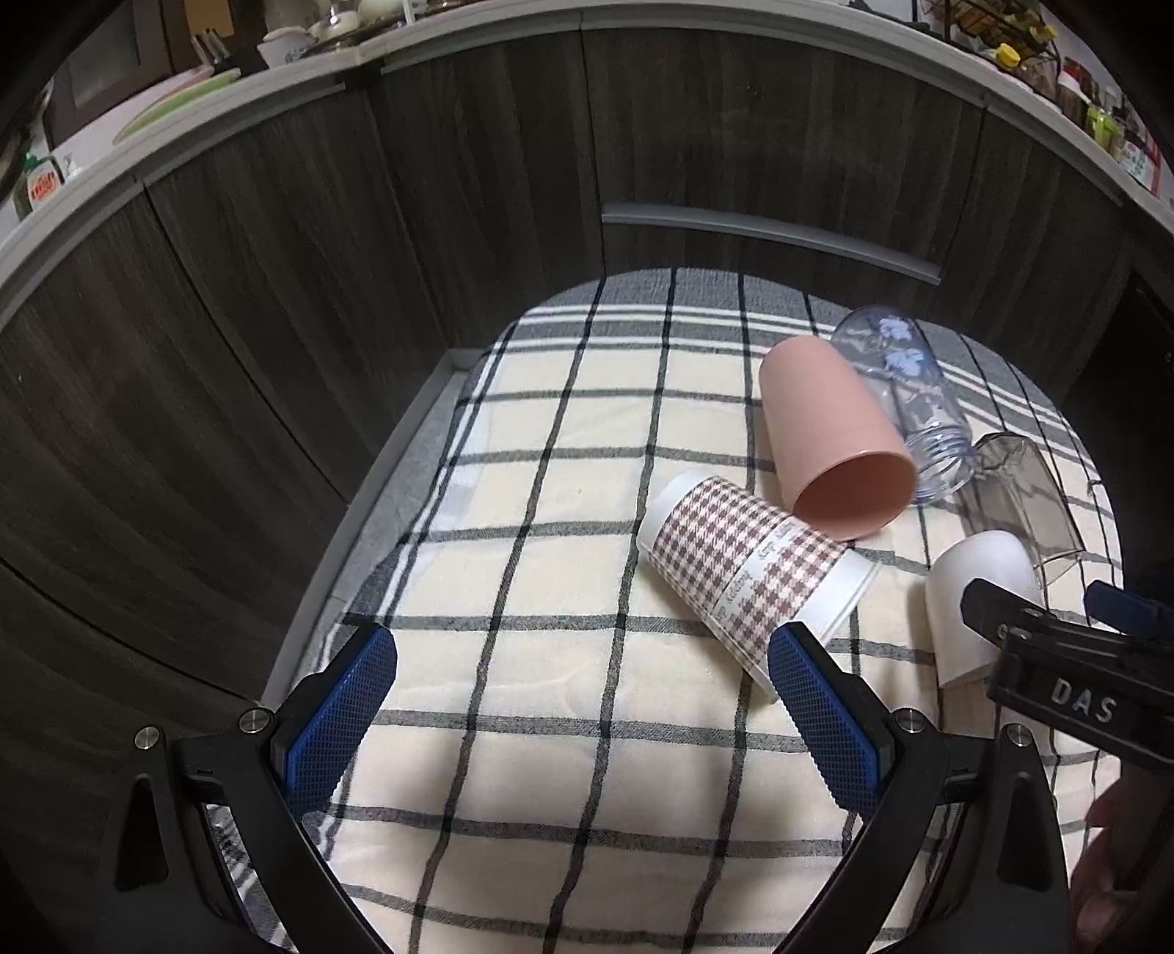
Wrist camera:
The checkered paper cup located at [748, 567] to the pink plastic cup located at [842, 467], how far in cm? 11.0
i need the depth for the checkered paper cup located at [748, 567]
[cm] 16.1
